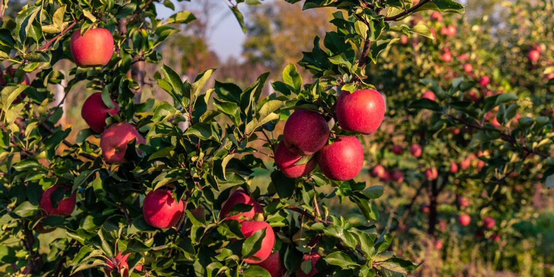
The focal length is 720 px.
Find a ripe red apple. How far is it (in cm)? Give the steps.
Position in the image: (360, 111)
Edge pixels: (336, 113), (384, 108)
Size in the image = √((384 - 336)² + (113 - 108)²) = 48 px
True size ≈ 7.4 cm
Distance = focal length · true size / size in the image = 720 · 7.4 / 48 = 111.0 cm
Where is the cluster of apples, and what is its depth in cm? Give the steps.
Position in the image: (317, 138)
Edge pixels: (279, 169), (384, 103)
Size in the image = √((384 - 279)² + (169 - 103)²) = 124 px
True size ≈ 19.4 cm
Distance = focal length · true size / size in the image = 720 · 19.4 / 124 = 112.6 cm
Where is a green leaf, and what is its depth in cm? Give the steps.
Position in the image: (25, 22)
Edge pixels: (17, 39), (33, 6)
Size in the image = √((33 - 17)² + (39 - 6)²) = 37 px
True size ≈ 6.2 cm
Distance = focal length · true size / size in the image = 720 · 6.2 / 37 = 120.6 cm
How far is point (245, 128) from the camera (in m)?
1.134
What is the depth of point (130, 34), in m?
1.485
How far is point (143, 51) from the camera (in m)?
1.495
